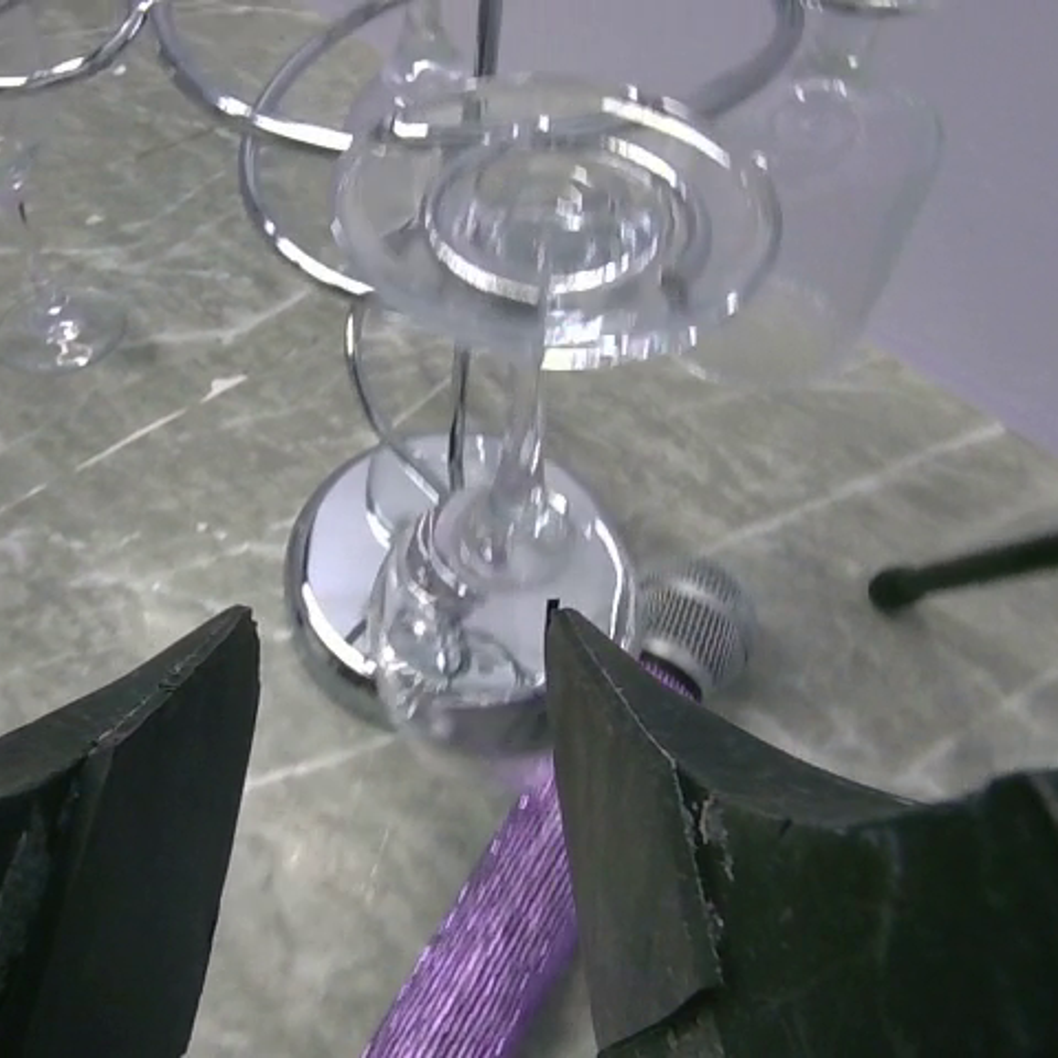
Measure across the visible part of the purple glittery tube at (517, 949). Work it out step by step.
True span ≈ 3.9 cm
Endpoints: (449, 908), (560, 976)
Apparent span = sqrt((560 - 449)^2 + (976 - 908)^2) = 130 px
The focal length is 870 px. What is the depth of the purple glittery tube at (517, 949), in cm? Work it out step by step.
Depth = focal length * true span / apparent span = 870 * 3.9 / 130 = 26.1 cm
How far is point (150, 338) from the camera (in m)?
0.471
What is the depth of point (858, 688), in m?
0.348
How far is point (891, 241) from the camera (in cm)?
43.6
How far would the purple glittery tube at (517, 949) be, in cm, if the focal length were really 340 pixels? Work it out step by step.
Depth = focal length * true span / apparent span = 340 * 3.9 / 130 = 10.2 cm
